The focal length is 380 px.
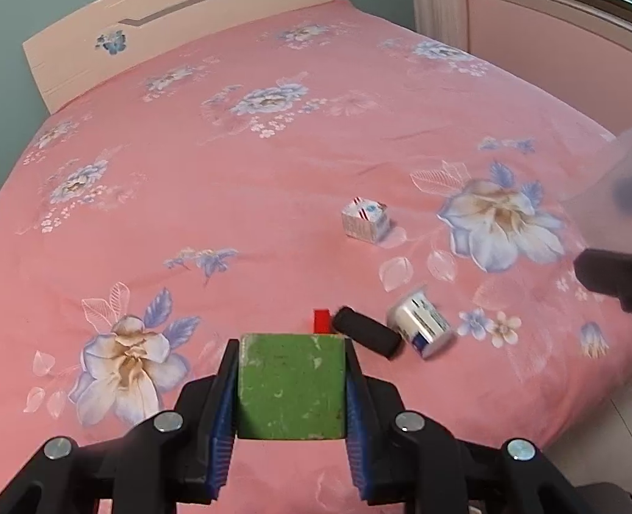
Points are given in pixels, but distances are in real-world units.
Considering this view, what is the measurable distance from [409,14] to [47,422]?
2.618 m

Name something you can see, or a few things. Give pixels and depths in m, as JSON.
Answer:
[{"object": "bed", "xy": [228, 172], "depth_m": 0.756}, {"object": "green block", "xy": [292, 386], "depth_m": 0.094}]

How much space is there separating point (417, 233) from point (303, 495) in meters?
0.389

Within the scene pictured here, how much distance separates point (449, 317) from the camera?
0.441 meters

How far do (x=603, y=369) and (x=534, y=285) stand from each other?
155 mm

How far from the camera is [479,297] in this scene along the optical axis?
0.448 m

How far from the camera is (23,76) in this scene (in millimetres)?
1497

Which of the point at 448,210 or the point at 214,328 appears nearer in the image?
the point at 214,328

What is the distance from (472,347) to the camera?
1.339 feet

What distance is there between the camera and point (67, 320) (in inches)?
21.76

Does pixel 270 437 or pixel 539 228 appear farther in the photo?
pixel 539 228

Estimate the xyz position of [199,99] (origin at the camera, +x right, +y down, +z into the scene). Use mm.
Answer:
(-379, -523, 1117)

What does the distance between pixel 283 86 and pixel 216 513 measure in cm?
105.8

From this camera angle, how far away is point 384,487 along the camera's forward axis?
6.6 cm

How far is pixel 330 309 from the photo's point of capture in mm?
489

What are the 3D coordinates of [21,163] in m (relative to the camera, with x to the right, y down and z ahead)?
(-1.272, -0.414, 1.213)

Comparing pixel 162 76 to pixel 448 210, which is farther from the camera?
pixel 162 76

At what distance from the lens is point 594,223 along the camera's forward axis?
1.628 ft
